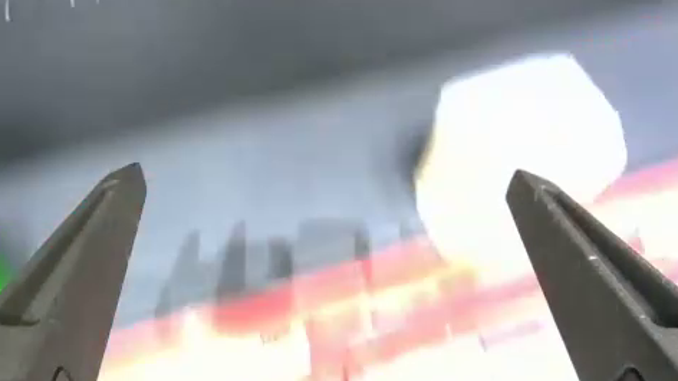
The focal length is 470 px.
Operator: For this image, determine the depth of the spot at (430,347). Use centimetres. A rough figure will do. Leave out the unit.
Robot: 31
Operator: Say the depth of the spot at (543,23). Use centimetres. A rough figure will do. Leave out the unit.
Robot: 41
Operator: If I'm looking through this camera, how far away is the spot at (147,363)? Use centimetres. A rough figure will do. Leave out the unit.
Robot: 28
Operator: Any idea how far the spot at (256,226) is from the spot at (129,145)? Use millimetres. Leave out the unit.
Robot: 119
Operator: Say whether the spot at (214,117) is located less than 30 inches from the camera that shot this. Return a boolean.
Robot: true
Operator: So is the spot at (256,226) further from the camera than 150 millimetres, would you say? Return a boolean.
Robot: true
